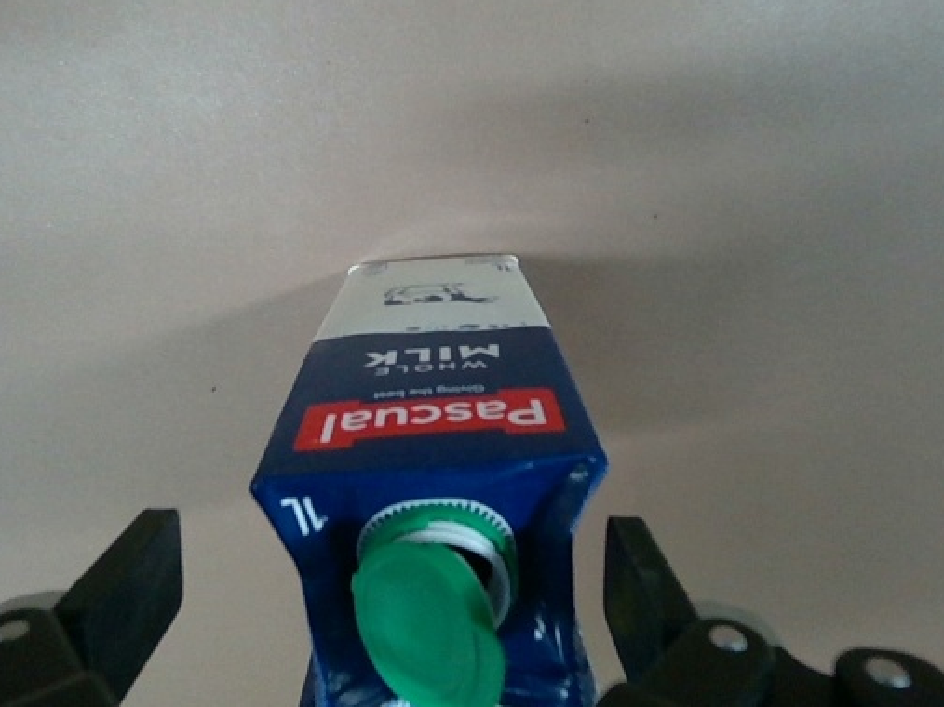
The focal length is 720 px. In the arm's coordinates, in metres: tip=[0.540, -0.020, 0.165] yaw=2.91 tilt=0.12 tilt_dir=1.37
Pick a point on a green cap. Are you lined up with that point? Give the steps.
Green cap: pixel (423, 611)
Spot straight below the gripper: (394, 555)
Error right in the image ≈ 0.007 m
Error up in the image ≈ 0.014 m (as if seen from straight overhead; perspective puts the point's pixel below the landing spot)
Image right, in the arm's axes = (cos(yaw), sin(yaw)) = (cos(2.91), sin(2.91)) = (-0.973, 0.230)
Image up, in the arm's axes = (-sin(yaw), cos(yaw)) = (-0.230, -0.973)
Move = error right × image right + error up × image up = 0.007 × (-0.973, 0.230) + 0.014 × (-0.230, -0.973) = (-0.010, -0.012) m
New position = tip + move = (0.540, -0.020) + (-0.010, -0.012) = (0.530, -0.032) m
Length of the move = √((-0.010)² + (-0.012)²) = 0.016 m
Lined up (within 0.02 m)? 0.016 < 0.02, so yes
